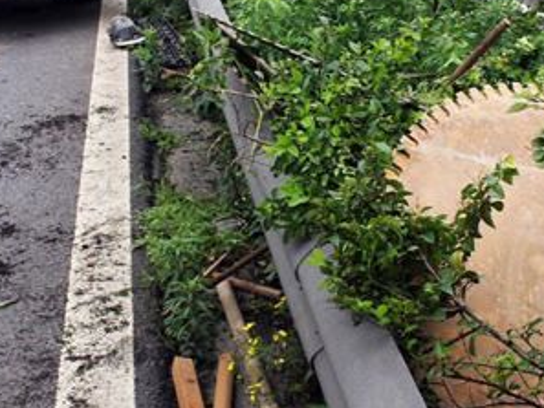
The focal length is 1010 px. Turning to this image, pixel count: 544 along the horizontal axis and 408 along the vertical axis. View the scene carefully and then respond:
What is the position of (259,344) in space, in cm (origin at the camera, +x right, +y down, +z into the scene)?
(-4, 51, 374)

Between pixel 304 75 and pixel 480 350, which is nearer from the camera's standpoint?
pixel 480 350

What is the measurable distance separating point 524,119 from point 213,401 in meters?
1.42

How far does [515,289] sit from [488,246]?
17 cm

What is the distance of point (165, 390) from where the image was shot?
3595 mm

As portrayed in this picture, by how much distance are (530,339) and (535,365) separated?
0.43 m

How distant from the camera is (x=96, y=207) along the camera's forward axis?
5176mm

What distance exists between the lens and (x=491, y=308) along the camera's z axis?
2787 mm

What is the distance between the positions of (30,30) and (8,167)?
3.95m

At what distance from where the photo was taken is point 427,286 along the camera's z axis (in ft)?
8.26

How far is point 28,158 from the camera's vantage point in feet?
19.6

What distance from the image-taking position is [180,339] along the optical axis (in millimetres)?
3859

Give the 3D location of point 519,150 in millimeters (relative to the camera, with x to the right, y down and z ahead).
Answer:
(801, -171, 3221)

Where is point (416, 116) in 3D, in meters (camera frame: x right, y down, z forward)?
(0.48, -0.29, 3.33)

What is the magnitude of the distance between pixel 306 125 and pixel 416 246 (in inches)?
29.4

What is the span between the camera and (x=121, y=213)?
5.08m

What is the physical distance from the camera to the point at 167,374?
12.1ft

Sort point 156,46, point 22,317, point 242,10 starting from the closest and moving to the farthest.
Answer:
1. point 22,317
2. point 242,10
3. point 156,46

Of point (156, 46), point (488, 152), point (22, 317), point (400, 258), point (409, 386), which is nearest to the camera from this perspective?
point (409, 386)

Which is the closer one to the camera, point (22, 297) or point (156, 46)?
point (22, 297)

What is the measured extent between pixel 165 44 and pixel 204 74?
3.80 metres

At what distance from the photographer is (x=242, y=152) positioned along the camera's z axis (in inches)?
157

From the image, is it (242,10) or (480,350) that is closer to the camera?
(480,350)
